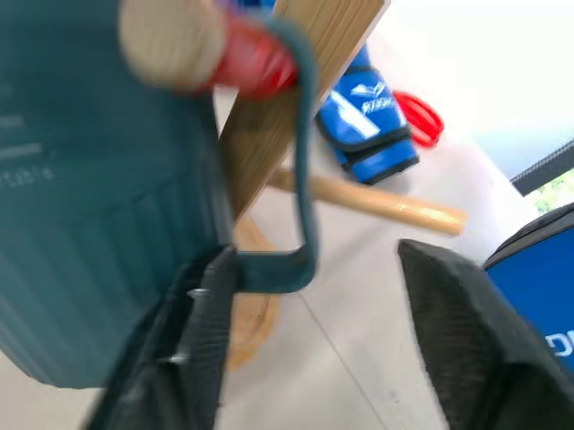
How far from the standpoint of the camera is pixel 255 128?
3.85 inches

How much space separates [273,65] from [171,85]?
0.070ft

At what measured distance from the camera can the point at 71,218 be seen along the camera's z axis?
6.6cm

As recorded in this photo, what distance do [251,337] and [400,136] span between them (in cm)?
22.4

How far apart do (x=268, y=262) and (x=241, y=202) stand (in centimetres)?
2.4

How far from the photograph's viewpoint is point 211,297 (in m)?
0.074

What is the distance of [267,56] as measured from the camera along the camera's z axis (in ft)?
0.222

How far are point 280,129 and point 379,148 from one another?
0.241 metres

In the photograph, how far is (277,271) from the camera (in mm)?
103

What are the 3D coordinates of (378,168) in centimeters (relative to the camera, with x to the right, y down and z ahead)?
(8.5, -4.1, 31.5)

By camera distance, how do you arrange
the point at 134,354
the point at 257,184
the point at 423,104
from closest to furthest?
the point at 134,354, the point at 257,184, the point at 423,104

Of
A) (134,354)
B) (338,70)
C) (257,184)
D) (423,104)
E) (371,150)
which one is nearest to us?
(134,354)

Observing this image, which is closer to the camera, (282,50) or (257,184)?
(282,50)

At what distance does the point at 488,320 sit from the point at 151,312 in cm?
6.5

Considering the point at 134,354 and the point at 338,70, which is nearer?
the point at 134,354

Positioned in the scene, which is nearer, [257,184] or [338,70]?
[338,70]

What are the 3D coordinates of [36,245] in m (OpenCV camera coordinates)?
(-0.047, 0.006, 0.067)

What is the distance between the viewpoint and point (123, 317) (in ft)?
0.290

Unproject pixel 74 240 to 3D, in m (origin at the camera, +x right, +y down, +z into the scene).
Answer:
(-0.041, 0.005, 0.069)

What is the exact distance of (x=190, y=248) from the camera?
0.289ft

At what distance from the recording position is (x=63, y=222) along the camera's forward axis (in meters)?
0.066

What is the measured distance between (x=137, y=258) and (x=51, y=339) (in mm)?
34

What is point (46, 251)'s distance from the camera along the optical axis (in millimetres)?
68
